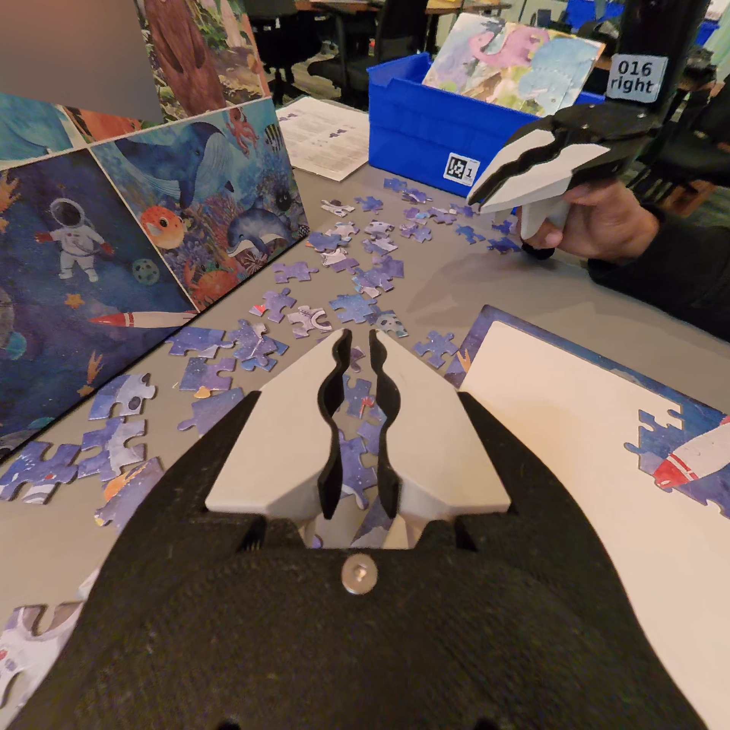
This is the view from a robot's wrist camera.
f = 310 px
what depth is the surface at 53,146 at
Roughly 15.5 centimetres.
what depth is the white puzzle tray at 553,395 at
Roughly 23.5 centimetres.
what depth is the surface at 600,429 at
Roughly 22.1 centimetres.
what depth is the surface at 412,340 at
Roughly 25.4 centimetres.
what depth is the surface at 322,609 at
Roughly 4.6 centimetres.
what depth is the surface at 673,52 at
Roughly 20.8 centimetres.
